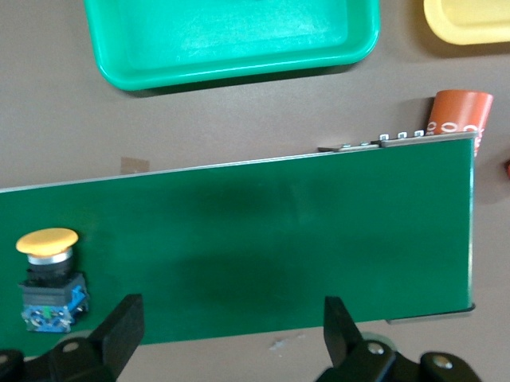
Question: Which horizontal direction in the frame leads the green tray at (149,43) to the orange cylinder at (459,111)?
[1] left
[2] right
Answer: [2]

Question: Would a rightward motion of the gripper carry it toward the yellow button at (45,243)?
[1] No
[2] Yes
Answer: [1]

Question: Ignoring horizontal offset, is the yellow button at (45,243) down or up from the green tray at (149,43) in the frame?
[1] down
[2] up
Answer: [1]

